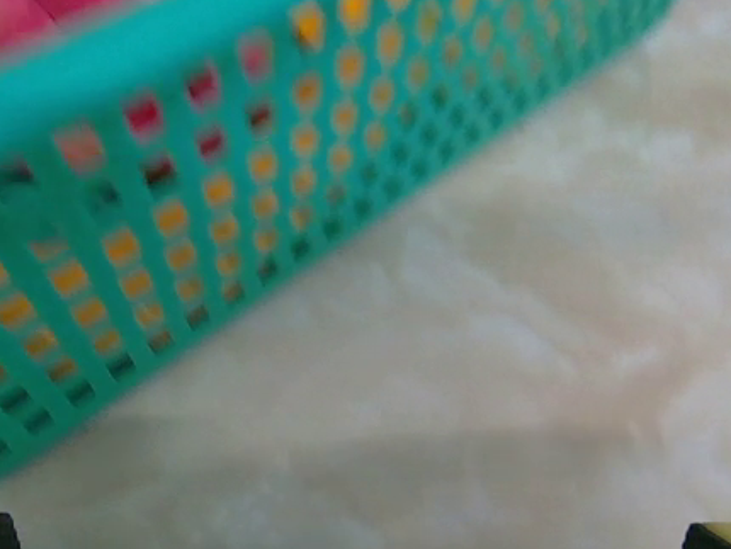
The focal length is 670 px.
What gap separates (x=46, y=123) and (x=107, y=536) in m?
0.107

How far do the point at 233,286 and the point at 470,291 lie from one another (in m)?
0.066

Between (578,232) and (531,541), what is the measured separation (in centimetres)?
9.4

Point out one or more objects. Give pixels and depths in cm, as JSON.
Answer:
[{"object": "basket", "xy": [237, 203], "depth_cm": 13.5}]

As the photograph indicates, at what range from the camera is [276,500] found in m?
0.150

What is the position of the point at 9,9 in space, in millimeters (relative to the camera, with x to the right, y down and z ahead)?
(-76, -57, 142)

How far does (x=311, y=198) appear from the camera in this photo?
0.158 m

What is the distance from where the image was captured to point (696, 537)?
0.293 ft

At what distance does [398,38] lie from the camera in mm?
132

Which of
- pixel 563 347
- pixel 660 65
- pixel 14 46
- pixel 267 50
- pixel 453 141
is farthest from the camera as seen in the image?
pixel 660 65

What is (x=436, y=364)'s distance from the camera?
0.172 m

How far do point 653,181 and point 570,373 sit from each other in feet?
0.255

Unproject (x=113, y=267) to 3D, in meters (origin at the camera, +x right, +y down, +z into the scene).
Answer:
(-0.045, -0.001, 0.118)

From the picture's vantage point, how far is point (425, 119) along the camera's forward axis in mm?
171

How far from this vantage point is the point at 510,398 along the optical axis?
165 mm

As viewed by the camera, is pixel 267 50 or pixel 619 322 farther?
pixel 619 322

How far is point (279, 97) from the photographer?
0.386 feet

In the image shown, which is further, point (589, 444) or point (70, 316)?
point (589, 444)
